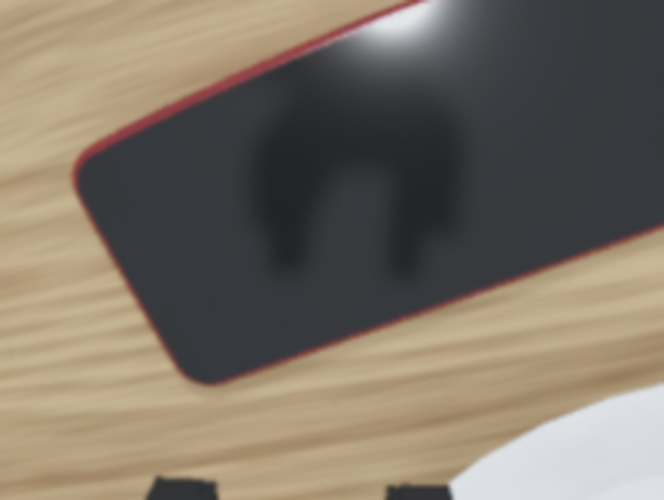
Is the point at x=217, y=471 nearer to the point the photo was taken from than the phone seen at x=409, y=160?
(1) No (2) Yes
(1) No
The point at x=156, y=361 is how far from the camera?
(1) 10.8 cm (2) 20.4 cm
(2) 20.4 cm
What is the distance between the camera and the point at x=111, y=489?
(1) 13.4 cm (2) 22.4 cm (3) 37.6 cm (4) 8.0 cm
(2) 22.4 cm
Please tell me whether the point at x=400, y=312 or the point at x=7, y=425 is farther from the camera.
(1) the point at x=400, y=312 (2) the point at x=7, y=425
(2) the point at x=7, y=425
